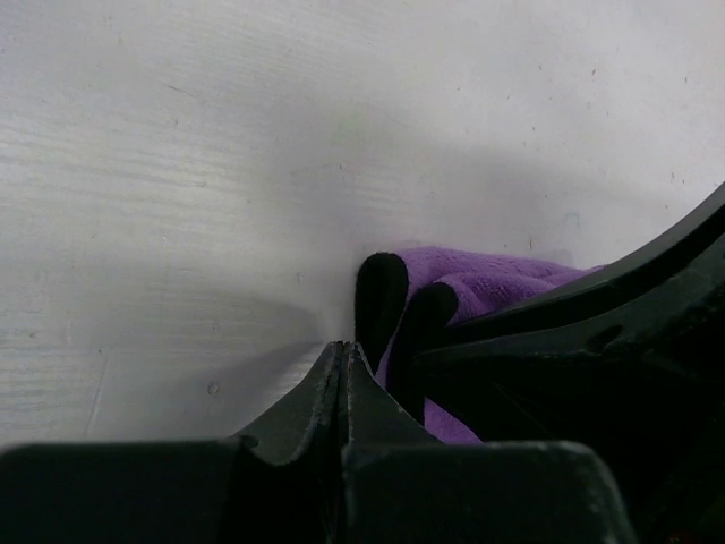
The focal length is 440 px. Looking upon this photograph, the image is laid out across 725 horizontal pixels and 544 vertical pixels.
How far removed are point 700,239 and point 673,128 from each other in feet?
0.799

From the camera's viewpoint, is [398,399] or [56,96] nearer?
[56,96]

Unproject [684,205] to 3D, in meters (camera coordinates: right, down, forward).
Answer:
(0.213, -0.047, 0.296)

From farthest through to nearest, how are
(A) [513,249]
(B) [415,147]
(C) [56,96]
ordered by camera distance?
1. (A) [513,249]
2. (B) [415,147]
3. (C) [56,96]

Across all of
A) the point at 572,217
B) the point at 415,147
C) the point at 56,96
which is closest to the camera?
the point at 56,96

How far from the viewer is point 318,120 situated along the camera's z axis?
0.521 feet

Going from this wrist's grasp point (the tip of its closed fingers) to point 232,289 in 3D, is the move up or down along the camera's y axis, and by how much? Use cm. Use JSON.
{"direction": "up", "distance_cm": 2.0}

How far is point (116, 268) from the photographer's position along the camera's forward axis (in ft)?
0.422

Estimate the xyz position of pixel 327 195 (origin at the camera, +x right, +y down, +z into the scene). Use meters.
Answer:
(-0.015, -0.029, 0.162)

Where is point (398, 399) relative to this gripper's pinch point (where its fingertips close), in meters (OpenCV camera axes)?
(0.019, 0.022, 0.018)

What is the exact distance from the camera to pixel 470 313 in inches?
6.88

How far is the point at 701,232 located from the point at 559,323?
43 millimetres

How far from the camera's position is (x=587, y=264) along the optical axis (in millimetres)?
244

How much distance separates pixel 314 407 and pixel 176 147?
0.306 ft

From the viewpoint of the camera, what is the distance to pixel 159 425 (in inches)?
5.38

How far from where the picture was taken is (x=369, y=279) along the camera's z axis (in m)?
0.169

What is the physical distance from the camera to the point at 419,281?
17.6 cm

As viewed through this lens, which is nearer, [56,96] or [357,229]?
[56,96]

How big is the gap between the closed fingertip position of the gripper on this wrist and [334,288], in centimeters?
2.7

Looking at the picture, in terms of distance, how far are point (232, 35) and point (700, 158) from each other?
12.55 inches

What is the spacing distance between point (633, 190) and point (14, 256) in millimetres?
298

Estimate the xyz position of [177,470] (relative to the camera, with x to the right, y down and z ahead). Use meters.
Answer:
(-0.014, 0.014, 0.032)

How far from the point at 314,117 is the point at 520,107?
10.9 cm

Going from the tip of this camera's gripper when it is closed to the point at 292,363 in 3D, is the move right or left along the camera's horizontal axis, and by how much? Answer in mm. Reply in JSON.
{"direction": "left", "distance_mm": 19}

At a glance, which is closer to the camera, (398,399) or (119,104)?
(119,104)

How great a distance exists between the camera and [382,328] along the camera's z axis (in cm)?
16.6

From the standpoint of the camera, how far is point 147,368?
0.134 meters
